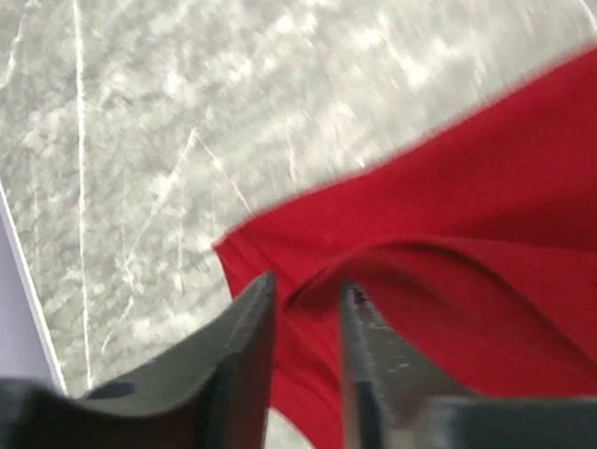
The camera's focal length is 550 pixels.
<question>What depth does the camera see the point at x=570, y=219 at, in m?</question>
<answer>~0.208 m</answer>
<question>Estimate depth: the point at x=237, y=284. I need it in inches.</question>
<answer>~11.1 in</answer>
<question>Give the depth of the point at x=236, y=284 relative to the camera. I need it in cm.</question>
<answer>~28.1 cm</answer>
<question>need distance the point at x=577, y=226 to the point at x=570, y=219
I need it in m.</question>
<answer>~0.004 m</answer>
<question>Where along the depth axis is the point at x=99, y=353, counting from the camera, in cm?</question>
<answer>~34.4 cm</answer>
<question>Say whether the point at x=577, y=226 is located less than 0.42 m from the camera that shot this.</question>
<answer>Yes</answer>
